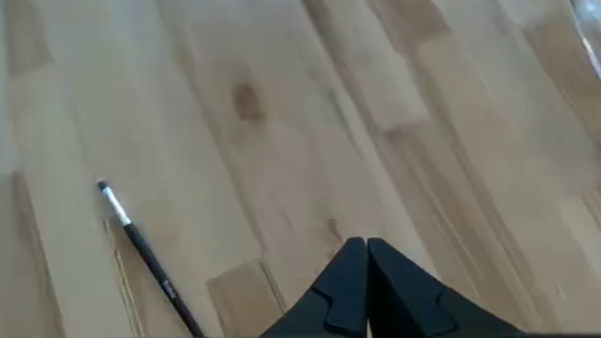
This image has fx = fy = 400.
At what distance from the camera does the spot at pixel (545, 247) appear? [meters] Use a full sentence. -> Looking through the camera, the spot at pixel (545, 247) is about 0.231 m away.
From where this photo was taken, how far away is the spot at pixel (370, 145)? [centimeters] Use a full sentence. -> The z-distance from the camera to the spot at pixel (370, 145) is 26.1 cm.
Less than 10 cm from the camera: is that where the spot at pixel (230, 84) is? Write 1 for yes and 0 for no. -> 0
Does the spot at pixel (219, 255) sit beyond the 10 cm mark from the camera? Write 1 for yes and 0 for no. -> 1
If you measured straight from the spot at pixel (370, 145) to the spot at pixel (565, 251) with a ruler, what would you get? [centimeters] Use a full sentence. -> The spot at pixel (565, 251) lies at a distance from the spot at pixel (370, 145) of about 13.8 cm.
